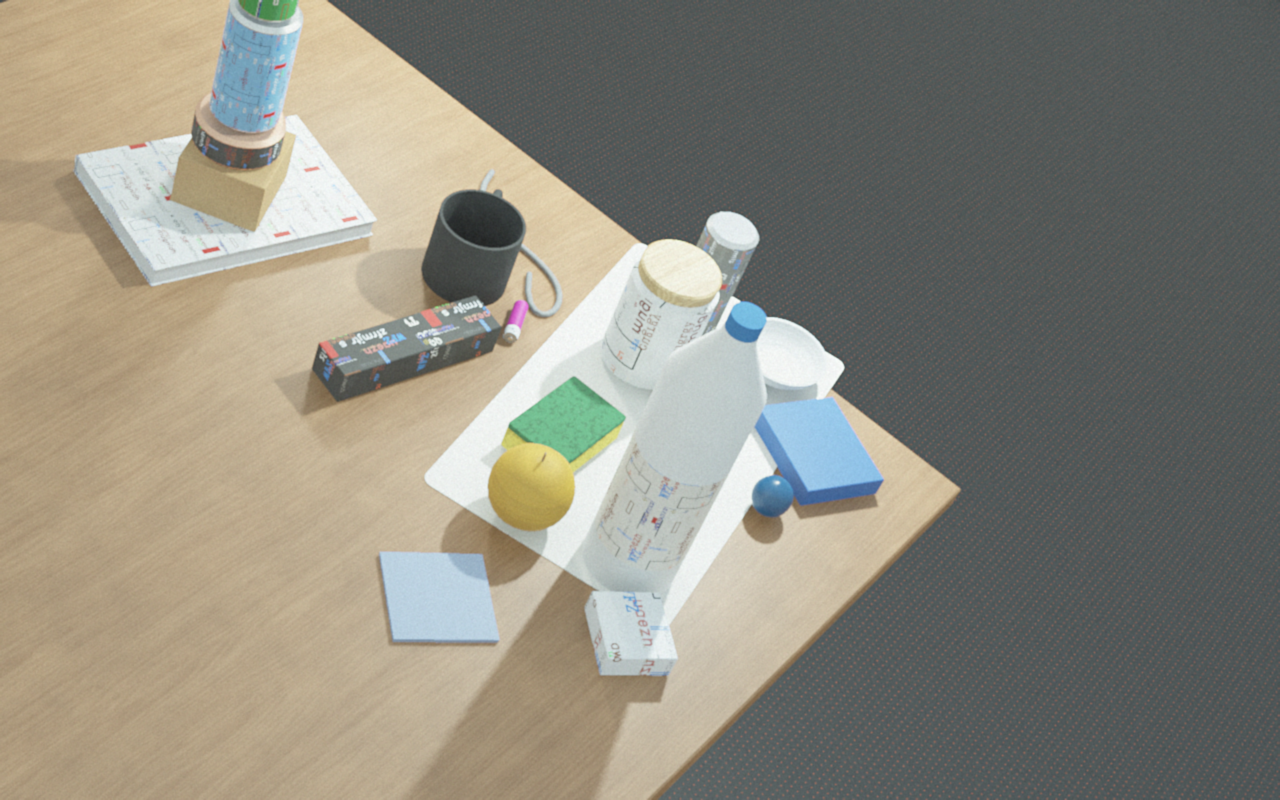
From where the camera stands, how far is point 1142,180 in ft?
12.900

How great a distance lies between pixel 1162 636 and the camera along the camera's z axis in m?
3.025

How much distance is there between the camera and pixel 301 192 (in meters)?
1.896

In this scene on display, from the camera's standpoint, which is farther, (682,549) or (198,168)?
(198,168)

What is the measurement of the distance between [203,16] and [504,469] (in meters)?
0.710

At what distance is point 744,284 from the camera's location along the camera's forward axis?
330.0 centimetres

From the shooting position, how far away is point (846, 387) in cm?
319.8

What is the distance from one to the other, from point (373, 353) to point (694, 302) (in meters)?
0.301

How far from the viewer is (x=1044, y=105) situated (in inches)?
158.01

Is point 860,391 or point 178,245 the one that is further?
point 860,391

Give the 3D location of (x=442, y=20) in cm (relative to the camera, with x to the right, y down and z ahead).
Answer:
(-36.3, -69.8, 355.2)

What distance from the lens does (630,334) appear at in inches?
72.53

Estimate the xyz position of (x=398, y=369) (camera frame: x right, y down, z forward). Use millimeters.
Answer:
(-222, -28, 1772)

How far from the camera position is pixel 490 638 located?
1.614m

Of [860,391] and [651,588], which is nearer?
[651,588]

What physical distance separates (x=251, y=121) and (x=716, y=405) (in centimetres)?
54.8

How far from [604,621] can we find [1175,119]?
288.1 cm
